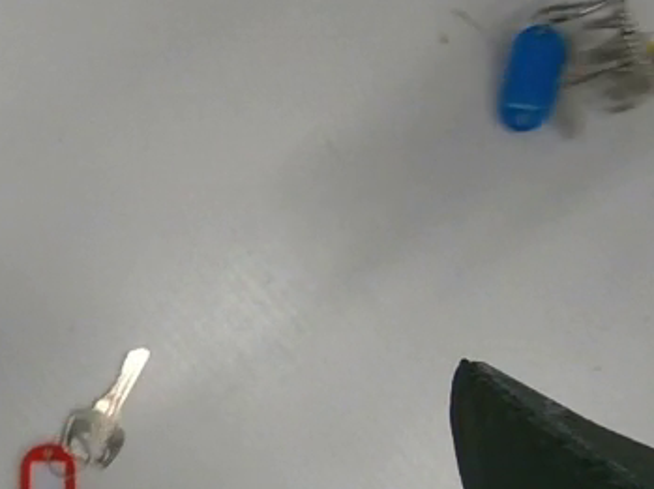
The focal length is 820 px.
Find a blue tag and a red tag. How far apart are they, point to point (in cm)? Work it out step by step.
Blue tag: pixel (540, 49), depth ~ 37.6 cm
Red tag: pixel (49, 469), depth ~ 33.6 cm
Offset in the image plane ~ 28.6 cm
Depth offset = 37.6 - 33.6 = 4.0 cm
Distance = sqrt(offset in the image plane**2 + depth offset**2) = sqrt(28.6**2 + 4.0**2) = 28.9 cm
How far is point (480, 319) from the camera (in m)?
0.37
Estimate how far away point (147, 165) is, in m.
0.36
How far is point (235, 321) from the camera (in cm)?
35.5
